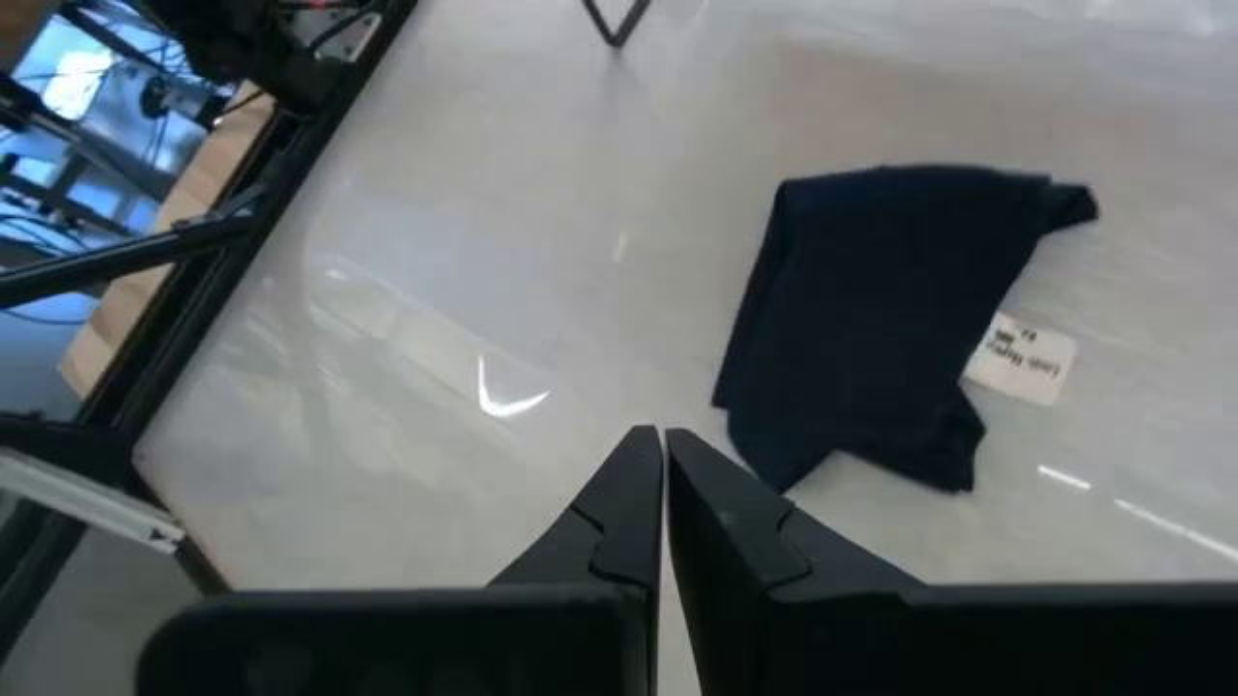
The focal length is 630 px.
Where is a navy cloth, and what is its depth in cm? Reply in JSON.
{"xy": [900, 242], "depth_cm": 29.6}
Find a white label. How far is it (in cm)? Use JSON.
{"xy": [1020, 360], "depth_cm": 29.4}
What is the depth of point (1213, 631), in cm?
3.6
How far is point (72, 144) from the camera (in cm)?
233.3
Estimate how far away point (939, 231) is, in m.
0.292
